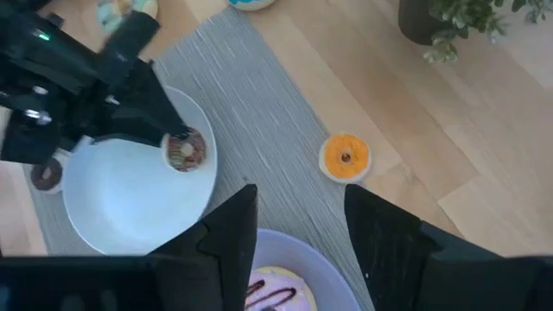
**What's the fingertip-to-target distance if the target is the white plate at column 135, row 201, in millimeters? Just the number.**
287

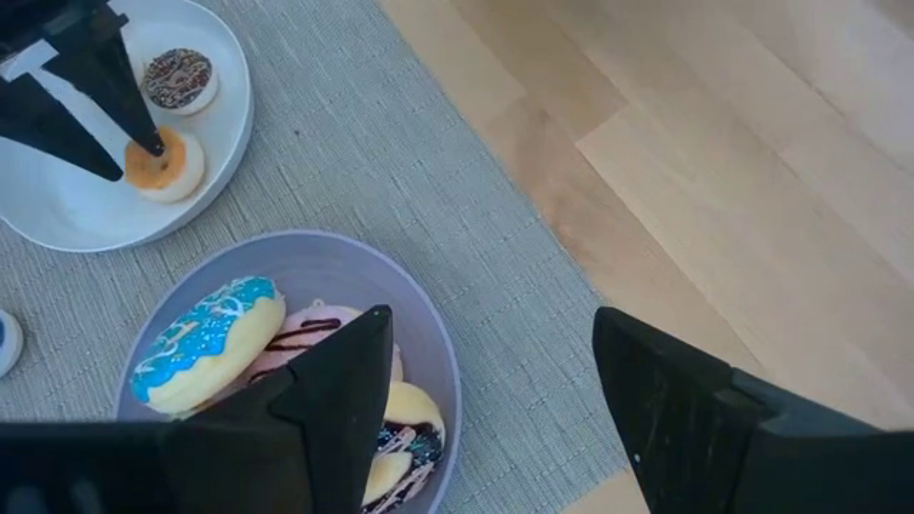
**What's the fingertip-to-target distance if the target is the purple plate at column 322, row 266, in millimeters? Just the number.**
206

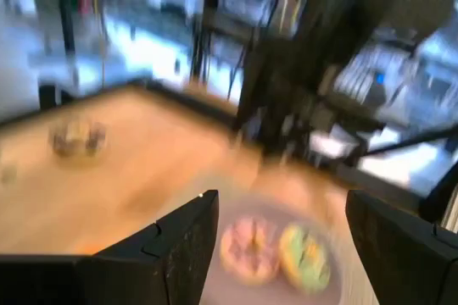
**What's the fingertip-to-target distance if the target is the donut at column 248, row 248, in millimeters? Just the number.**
267

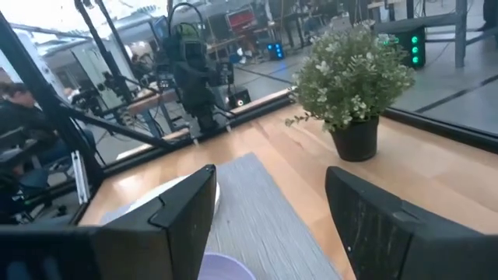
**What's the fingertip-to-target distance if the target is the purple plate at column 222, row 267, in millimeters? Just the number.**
255

